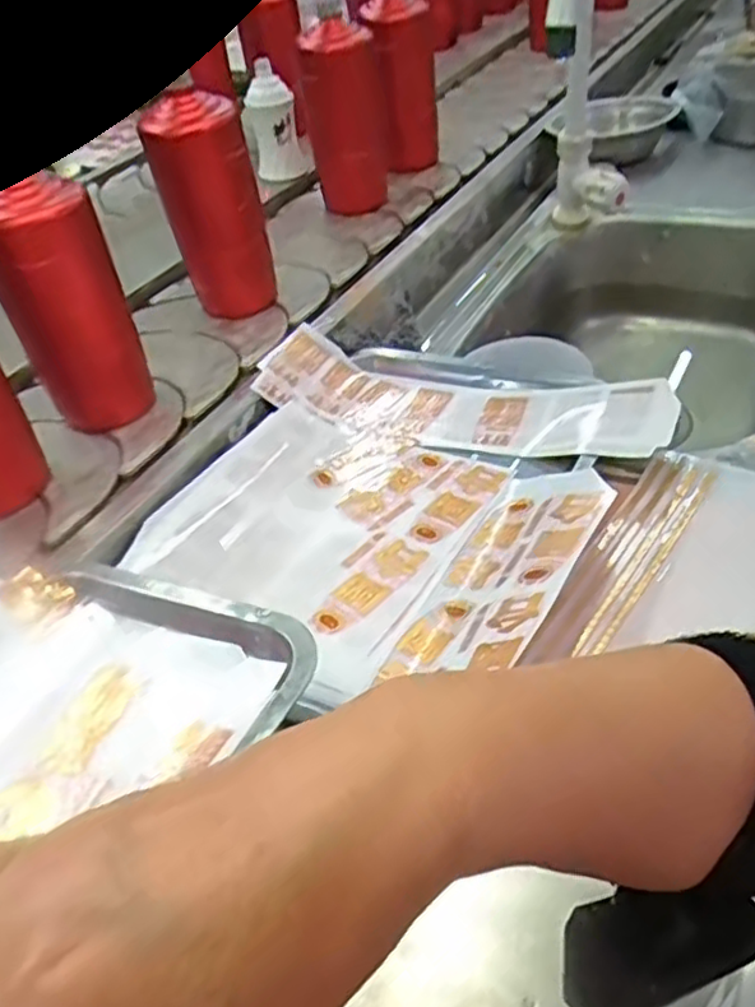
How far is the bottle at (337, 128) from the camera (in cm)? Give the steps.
Endpoints: (332, 16), (354, 216)
Physical span: about 22.5 cm
Span in the image = sqrt((354 - 332)^2 + (216 - 16)^2) = 201 px
Focal length: about 790 px
Distance = focal length * physical span / span in the image = 790 * 22.5 / 201 = 88.4 cm
